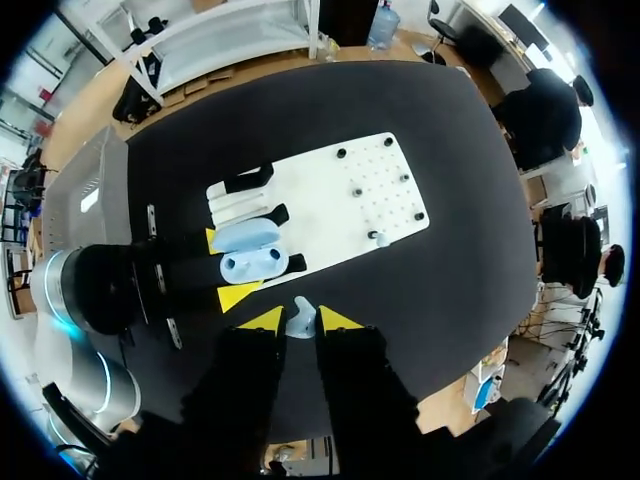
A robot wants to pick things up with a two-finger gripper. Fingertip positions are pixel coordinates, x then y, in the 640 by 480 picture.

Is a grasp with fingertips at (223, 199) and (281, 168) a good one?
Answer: Yes

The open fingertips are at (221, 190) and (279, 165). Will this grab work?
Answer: Yes

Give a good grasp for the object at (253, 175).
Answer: [[247, 168], [256, 196]]

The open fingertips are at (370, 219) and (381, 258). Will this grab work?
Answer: Yes

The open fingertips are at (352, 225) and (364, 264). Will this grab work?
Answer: No

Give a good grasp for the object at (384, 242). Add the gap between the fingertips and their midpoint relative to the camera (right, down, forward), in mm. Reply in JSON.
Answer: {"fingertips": [[363, 242], [387, 235]], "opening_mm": 36, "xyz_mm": [90, 7, 270]}

